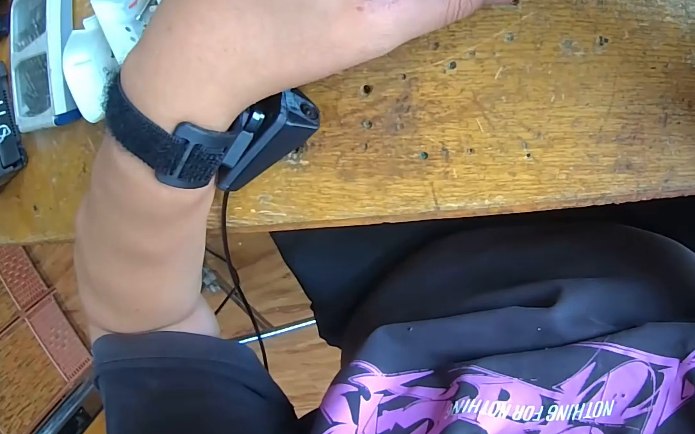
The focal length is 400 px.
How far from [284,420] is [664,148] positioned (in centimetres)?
33.6

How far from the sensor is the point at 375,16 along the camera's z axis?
0.14m

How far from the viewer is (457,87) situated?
0.19 m

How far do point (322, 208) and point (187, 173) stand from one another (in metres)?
0.10

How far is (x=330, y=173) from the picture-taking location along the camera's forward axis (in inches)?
9.26

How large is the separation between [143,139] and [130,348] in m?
0.18

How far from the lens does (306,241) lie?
18.43 inches

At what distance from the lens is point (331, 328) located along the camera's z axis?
1.638 ft

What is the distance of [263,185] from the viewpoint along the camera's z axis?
0.25 meters

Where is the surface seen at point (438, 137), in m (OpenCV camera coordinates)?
(0.049, -0.043, 0.207)

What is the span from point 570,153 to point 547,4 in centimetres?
8.2

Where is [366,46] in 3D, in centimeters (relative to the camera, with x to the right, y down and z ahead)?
(0.6, -6.7, 14.6)

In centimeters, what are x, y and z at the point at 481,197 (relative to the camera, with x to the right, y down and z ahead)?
(7.5, -1.1, 21.3)

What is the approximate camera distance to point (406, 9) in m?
0.14

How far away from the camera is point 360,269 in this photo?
437 mm

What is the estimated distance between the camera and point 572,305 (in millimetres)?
244

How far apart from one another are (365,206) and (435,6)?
0.13 metres
